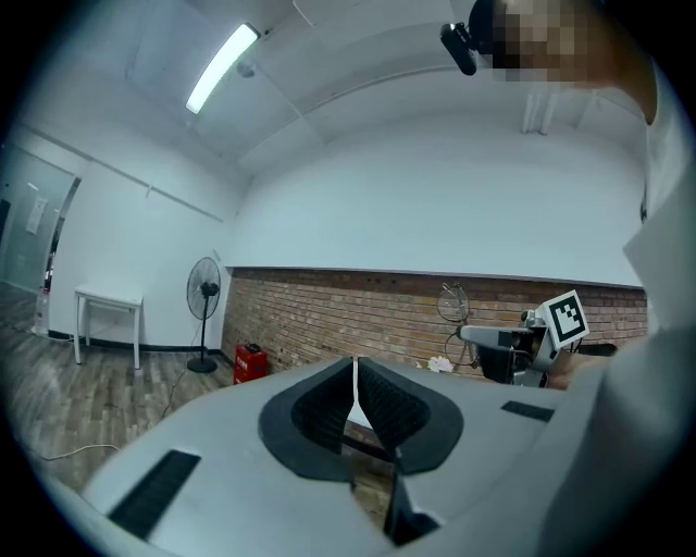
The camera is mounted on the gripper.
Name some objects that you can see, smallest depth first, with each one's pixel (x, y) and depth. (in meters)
white flower-shaped object: [435, 363]; 0.773 m
round wire object: [461, 354]; 0.841 m
round wire object: [452, 304]; 0.939 m
red box: [250, 364]; 1.292 m
black standing fan: [203, 282]; 1.620 m

